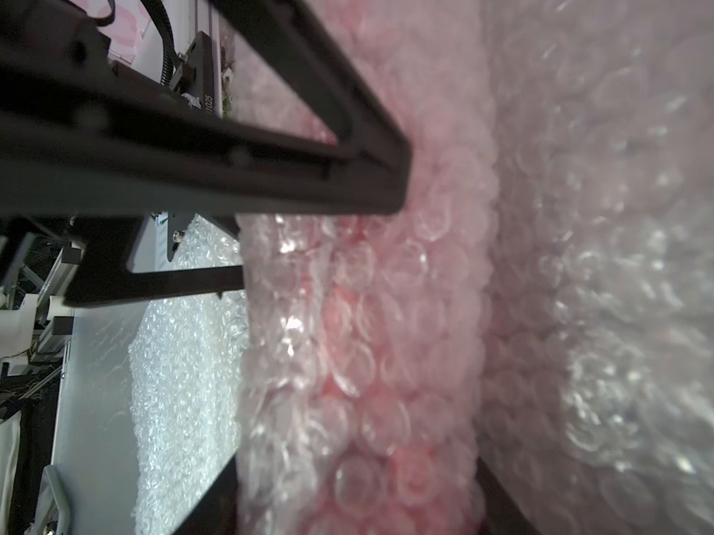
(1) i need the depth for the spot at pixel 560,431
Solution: 8.4 cm.
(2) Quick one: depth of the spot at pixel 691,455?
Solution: It's roughly 6.9 cm from the lens.
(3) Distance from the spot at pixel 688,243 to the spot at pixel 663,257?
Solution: Somewhere around 0.5 cm.
